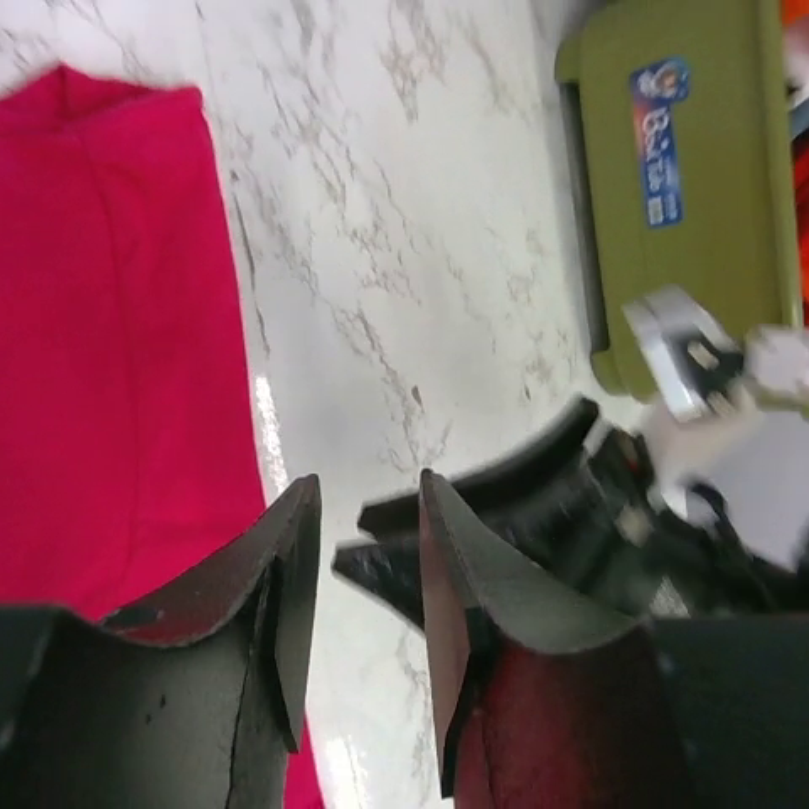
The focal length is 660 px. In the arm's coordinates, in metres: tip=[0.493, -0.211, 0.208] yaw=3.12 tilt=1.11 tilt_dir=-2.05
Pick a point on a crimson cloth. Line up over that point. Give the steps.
Crimson cloth: pixel (39, 439)
Going straight down, the gripper lands at: (83, 467)
Gap right in the image ≈ -0.018 m
Gap up in the image ≈ 0.013 m
Image right, in the arm's axes = (cos(yaw), sin(yaw)) = (cos(3.12), sin(3.12)) = (-1.000, 0.022)
Image up, in the arm's axes = (-sin(yaw), cos(yaw)) = (-0.022, -1.000)
Move = gap right · image right + gap up · image up = -0.018 · (-1.000, 0.022) + 0.013 · (-0.022, -1.000) = (0.018, -0.013) m
Target = tip + move = (0.493, -0.211) + (0.018, -0.013) = (0.511, -0.224) m
Length of the move = √(0.018² + (-0.013)²) = 0.022 m
Already lined up (within 0.02 m)? 0.022 ≥ 0.02, so no
